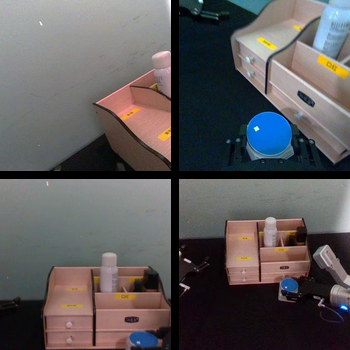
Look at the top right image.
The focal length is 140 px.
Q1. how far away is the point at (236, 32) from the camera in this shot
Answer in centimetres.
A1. Approximately 28.3 centimetres

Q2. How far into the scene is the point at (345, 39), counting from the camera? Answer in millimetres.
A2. Approximately 234 millimetres

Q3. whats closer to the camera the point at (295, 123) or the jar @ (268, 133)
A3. The jar @ (268, 133)

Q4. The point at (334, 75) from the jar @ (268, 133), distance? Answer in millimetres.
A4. Approximately 137 millimetres

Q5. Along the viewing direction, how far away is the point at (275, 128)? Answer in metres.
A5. Approximately 0.150 metres

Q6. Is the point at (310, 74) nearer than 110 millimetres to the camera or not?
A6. No

